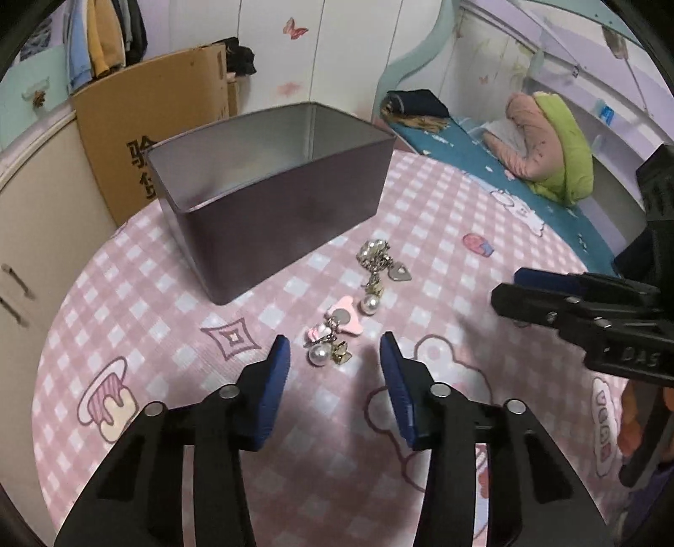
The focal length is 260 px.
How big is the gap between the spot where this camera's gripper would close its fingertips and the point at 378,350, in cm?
2.6

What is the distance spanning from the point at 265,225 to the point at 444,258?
132 mm

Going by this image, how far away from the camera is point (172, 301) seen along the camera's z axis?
0.14 meters

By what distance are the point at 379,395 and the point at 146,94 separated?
0.79m

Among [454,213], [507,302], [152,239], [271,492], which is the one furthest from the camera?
[454,213]

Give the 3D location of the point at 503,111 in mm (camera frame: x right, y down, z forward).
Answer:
(1279, -1263, 1323)

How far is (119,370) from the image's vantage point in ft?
0.34

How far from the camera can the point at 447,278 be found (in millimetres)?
172

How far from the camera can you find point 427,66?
41.61 inches

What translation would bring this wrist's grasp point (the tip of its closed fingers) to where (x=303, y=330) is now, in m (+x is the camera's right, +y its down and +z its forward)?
(-0.015, -0.008, 0.008)

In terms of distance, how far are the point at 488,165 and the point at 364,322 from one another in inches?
51.68

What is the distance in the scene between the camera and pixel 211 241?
0.341 feet

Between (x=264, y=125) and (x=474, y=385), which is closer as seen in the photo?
(x=474, y=385)

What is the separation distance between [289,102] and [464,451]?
1512mm

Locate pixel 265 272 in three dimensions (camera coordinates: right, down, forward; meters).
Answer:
(-0.039, -0.005, 0.149)

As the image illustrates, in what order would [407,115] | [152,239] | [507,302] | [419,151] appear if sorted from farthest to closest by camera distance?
[407,115], [419,151], [152,239], [507,302]

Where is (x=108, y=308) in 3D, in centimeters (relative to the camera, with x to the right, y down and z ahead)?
(-14.9, 1.9, 12.5)

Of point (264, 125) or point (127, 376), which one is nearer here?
point (127, 376)

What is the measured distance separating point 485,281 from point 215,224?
7.28 inches

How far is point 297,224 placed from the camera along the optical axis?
14.1 cm

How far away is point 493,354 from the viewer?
0.457ft

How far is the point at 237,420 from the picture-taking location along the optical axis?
0.214 feet

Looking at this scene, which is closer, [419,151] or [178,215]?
[178,215]

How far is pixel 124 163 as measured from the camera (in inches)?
21.13

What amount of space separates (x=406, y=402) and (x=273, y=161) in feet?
0.69

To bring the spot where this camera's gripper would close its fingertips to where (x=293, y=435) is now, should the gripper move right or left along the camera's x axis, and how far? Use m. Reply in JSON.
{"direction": "left", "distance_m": 0.018}

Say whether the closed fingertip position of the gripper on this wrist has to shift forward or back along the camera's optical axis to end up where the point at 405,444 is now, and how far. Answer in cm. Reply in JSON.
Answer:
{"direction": "back", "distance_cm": 2.5}
